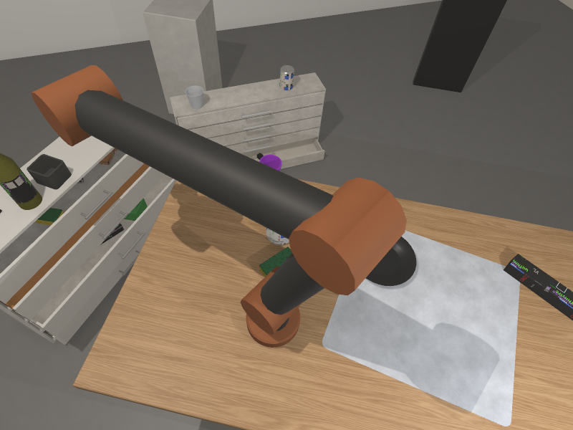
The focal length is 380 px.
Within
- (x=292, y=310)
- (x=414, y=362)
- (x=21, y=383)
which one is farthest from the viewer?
(x=21, y=383)

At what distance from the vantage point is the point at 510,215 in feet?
7.140

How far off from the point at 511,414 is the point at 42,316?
1.576m

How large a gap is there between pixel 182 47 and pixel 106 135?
1773 mm

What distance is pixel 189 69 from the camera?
2232 millimetres

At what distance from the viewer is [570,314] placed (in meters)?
0.944

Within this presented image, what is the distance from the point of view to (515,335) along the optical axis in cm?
92.2

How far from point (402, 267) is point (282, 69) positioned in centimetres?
136.7

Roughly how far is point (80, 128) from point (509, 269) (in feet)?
3.440

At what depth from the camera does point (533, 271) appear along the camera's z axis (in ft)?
3.229

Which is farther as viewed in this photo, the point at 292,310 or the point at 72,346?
the point at 72,346

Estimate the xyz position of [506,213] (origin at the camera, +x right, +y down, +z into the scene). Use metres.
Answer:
(1.274, -0.010, 2.184)

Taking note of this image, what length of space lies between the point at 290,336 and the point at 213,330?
7.34 inches

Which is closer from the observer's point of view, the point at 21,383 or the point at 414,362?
the point at 414,362

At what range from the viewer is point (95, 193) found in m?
1.434

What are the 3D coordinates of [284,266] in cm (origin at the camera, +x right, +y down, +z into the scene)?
(-0.3, 8.1, 59.8)

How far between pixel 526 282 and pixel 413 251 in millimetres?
297

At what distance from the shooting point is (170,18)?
6.546 feet

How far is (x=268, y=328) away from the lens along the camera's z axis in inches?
30.64

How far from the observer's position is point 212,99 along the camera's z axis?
198.6 cm

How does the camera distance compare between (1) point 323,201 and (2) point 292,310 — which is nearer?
(1) point 323,201

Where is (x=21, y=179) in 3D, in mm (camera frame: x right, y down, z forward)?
(-871, -116, 1240)

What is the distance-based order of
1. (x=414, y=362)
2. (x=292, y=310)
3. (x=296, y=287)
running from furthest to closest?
(x=414, y=362)
(x=292, y=310)
(x=296, y=287)
